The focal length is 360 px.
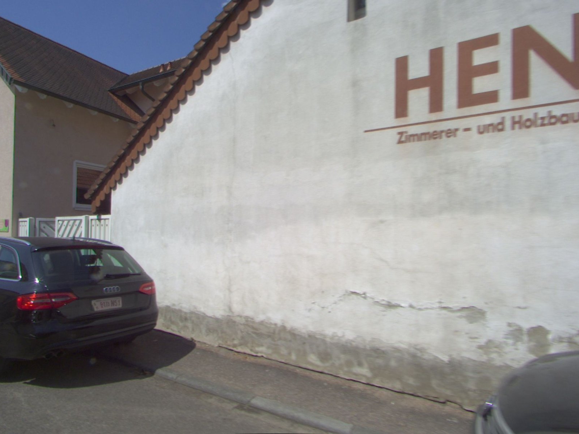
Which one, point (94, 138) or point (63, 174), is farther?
point (94, 138)

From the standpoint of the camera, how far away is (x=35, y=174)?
31.2ft

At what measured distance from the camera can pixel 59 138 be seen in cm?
1012

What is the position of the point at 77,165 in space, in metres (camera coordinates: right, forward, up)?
(-6.45, 10.61, 1.52)

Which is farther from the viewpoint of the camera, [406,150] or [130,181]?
[130,181]

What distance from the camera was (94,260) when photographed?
4.75 meters

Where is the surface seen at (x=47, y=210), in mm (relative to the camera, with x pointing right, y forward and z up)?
(-6822, 9770, 169)

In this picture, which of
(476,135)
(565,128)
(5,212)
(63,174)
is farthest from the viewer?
(63,174)

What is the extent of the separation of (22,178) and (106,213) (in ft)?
14.7

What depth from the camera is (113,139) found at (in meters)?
11.6

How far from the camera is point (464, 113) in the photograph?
10.8 feet

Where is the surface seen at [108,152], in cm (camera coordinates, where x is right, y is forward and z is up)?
(-592, 1142, 202)

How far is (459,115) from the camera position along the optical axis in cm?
330

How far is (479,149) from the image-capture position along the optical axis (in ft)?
10.6

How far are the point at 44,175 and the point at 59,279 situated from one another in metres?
6.98

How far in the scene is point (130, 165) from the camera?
5.84 metres

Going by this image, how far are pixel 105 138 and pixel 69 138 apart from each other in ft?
3.93

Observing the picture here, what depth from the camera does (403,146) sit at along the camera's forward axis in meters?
3.54

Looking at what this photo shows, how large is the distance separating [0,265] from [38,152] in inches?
282

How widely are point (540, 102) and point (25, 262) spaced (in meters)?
4.99

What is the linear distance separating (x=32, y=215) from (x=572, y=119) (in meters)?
11.3

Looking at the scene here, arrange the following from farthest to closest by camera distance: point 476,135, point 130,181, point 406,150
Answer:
1. point 130,181
2. point 406,150
3. point 476,135
